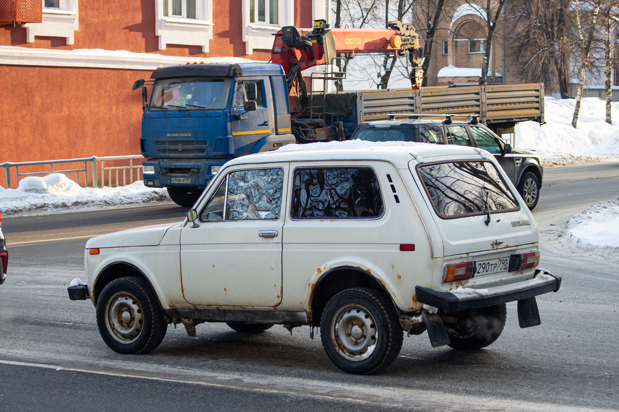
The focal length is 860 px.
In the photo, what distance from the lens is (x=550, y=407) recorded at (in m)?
5.48

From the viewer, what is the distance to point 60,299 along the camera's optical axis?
958 cm

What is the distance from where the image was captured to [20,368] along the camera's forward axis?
6771 mm

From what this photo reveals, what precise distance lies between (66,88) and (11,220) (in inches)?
342

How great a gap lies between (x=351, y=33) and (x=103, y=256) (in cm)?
1649

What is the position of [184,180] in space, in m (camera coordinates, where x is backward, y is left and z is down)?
(-17.37, 2.51, -0.51)

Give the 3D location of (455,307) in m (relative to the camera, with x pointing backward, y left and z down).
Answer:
(-5.81, -0.99, 0.69)

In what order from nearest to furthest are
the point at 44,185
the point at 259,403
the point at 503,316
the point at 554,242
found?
the point at 259,403 < the point at 503,316 < the point at 554,242 < the point at 44,185

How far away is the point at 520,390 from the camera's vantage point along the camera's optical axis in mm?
5865

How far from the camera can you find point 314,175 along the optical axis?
657cm

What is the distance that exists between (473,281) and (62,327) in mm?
4190

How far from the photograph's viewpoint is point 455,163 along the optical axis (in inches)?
258

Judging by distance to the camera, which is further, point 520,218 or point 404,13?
point 404,13

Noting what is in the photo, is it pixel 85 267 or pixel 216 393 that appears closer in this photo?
pixel 216 393

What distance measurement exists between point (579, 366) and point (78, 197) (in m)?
15.7

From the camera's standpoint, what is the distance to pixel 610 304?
29.3 ft

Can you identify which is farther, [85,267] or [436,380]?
[85,267]

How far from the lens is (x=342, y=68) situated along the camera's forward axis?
29.5 meters

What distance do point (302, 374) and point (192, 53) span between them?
23.1m

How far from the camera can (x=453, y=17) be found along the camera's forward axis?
2385 inches

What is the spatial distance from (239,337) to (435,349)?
5.91 feet

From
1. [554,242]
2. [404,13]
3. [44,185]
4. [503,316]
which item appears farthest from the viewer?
[404,13]

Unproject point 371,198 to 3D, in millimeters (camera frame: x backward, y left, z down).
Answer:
(-6283, -456, -54)
